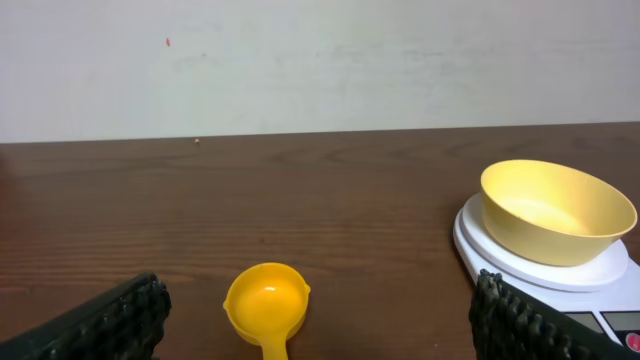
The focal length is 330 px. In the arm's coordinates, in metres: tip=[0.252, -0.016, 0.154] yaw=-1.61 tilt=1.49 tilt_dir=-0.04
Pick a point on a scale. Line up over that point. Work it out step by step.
Scale: at (590, 290)
Where the gripper would land: below the picture
Gap right in the picture: about 0.221 m
Gap up in the picture: about 0.117 m
Picture right, in the arm's axes = (cos(yaw), sin(yaw)) = (cos(-1.61), sin(-1.61)) = (-0.039, -0.999)
Picture up, in the arm's axes = (-sin(yaw), cos(yaw)) = (0.999, -0.039)
Move = gap right * picture right + gap up * picture up = 0.221 * (-0.039, -0.999) + 0.117 * (0.999, -0.039) = (0.108, -0.225) m
New position = tip + move = (0.252, -0.016) + (0.108, -0.225) = (0.360, -0.241) m
Distance to move = sqrt(0.108^2 + (-0.225)^2) = 0.250 m
Lined up before moving (within 0.02 m)? 0.250 >= 0.02, so no
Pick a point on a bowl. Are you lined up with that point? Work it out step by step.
Bowl: at (556, 214)
Where the gripper would land: below the picture
Gap right in the picture: about 0.235 m
Gap up in the picture: about 0.195 m
Picture right, in the arm's axes = (cos(yaw), sin(yaw)) = (cos(-1.61), sin(-1.61)) = (-0.039, -0.999)
Picture up, in the arm's axes = (-sin(yaw), cos(yaw)) = (0.999, -0.039)
Move = gap right * picture right + gap up * picture up = 0.235 * (-0.039, -0.999) + 0.195 * (0.999, -0.039) = (0.186, -0.242) m
New position = tip + move = (0.252, -0.016) + (0.186, -0.242) = (0.438, -0.258) m
Distance to move = sqrt(0.186^2 + (-0.242)^2) = 0.305 m
Lined up (within 0.02 m)? 0.305 >= 0.02, so no
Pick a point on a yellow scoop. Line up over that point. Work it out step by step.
Yellow scoop: at (267, 296)
Where the gripper would land: below the picture
Gap right in the picture: about -0.048 m
Gap up in the picture: about 0.127 m
Picture right, in the arm's axes = (cos(yaw), sin(yaw)) = (cos(-1.61), sin(-1.61)) = (-0.039, -0.999)
Picture up, in the arm's axes = (-sin(yaw), cos(yaw)) = (0.999, -0.039)
Move = gap right * picture right + gap up * picture up = -0.048 * (-0.039, -0.999) + 0.127 * (0.999, -0.039) = (0.129, 0.043) m
New position = tip + move = (0.252, -0.016) + (0.129, 0.043) = (0.381, 0.027) m
Distance to move = sqrt(0.129^2 + 0.043^2) = 0.136 m
Lined up before moving (within 0.02 m)? 0.136 >= 0.02, so no
